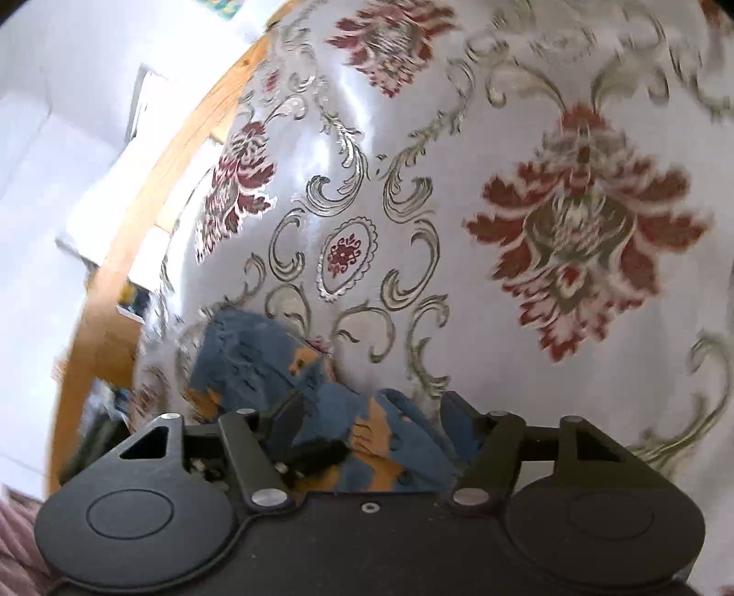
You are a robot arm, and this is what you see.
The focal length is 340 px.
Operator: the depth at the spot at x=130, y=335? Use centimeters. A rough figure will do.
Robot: Roughly 45 centimeters
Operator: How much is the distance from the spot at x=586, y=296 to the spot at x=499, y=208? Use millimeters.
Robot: Roughly 98 millimeters
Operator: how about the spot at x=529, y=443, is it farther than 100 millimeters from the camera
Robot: No
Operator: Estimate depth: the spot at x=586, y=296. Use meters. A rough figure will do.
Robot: Roughly 0.16 meters
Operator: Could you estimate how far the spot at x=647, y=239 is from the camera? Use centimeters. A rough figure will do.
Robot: Roughly 14 centimeters
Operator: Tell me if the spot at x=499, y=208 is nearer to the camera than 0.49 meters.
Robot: Yes
